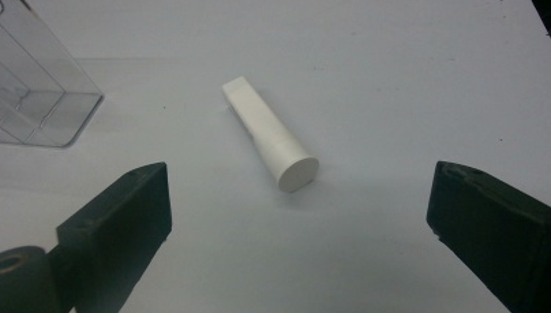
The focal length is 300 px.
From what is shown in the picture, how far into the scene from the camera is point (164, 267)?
0.527 feet

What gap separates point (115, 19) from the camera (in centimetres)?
32.1

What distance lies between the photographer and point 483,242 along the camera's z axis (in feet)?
0.246

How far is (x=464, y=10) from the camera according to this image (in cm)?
24.4

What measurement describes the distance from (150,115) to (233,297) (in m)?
0.151

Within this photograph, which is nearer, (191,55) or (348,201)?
(348,201)

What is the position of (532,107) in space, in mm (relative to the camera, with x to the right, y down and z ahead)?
(159, -30, 184)

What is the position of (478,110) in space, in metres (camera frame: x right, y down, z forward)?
(0.129, -0.029, 0.189)

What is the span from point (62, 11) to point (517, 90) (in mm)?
464

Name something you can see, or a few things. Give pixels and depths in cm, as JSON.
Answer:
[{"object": "white tube", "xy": [269, 133], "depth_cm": 17.2}]

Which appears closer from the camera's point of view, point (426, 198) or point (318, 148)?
point (426, 198)

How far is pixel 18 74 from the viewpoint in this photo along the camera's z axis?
182 mm

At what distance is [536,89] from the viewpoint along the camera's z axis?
0.191 meters

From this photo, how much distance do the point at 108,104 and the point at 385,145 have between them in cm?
21.9

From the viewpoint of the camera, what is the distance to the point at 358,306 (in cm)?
13.8

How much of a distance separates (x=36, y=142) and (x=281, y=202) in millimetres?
193

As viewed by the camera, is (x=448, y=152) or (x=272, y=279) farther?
(x=448, y=152)

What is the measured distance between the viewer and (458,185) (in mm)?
81
